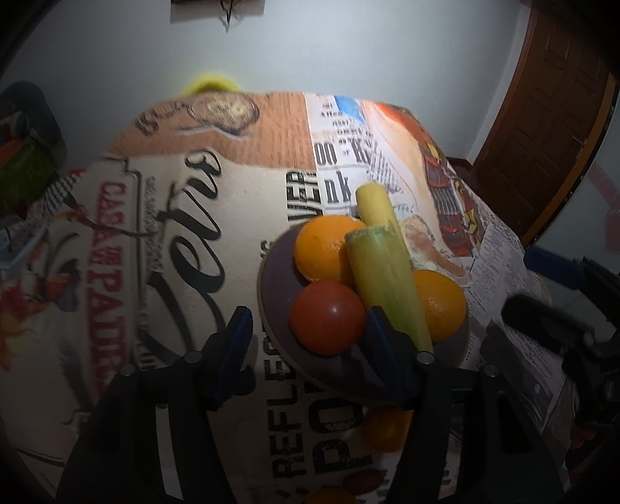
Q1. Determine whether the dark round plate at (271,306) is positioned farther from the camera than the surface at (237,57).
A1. no

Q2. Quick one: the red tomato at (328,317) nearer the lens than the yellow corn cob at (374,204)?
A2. yes

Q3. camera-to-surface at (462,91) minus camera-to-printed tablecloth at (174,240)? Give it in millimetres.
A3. 1001 mm

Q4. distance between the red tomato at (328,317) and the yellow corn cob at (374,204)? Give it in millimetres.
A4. 142 mm

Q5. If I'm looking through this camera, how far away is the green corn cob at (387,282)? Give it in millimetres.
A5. 129 mm

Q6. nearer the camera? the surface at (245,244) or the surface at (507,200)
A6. the surface at (245,244)

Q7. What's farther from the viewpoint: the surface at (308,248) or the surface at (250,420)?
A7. the surface at (308,248)

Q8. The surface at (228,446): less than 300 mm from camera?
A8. yes

